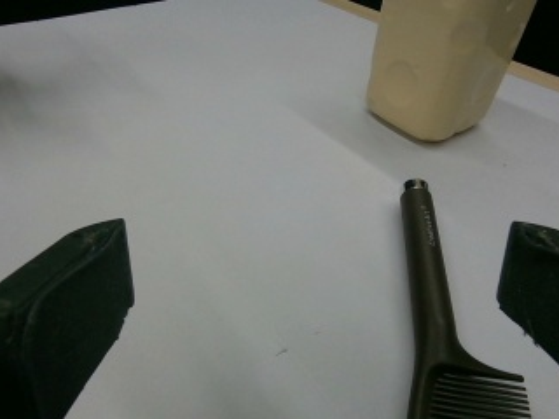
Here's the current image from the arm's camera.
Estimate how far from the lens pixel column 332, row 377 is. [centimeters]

16.7 centimeters

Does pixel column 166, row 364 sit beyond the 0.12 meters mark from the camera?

yes

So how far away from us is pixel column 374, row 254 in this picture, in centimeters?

21.9 centimeters

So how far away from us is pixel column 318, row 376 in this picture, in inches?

6.6 inches

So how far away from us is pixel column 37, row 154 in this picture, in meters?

0.282 meters

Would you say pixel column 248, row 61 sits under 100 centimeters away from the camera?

yes

